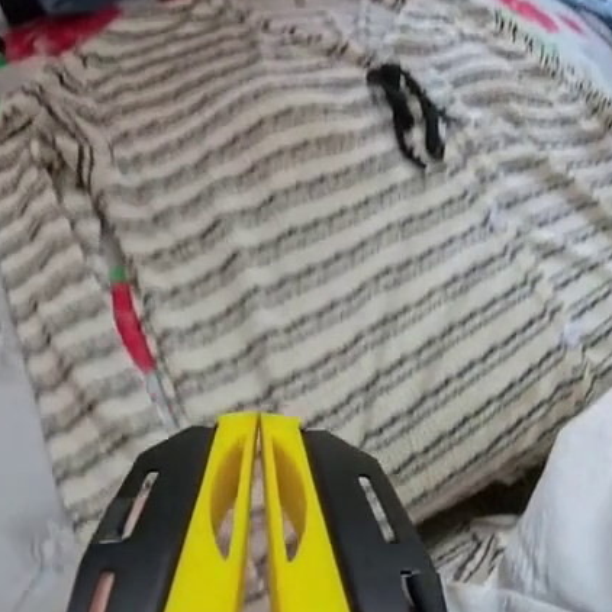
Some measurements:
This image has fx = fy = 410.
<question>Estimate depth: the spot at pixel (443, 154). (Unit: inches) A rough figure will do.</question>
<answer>about 15 in</answer>
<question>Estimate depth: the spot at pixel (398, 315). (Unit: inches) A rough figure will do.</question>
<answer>about 12 in</answer>
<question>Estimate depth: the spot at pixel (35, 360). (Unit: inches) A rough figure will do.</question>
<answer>about 10 in</answer>
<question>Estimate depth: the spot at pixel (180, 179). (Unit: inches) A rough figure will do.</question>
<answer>about 12 in</answer>
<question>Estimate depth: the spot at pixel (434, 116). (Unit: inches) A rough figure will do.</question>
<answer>about 15 in</answer>
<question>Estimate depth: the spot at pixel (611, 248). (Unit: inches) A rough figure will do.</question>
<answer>about 15 in</answer>
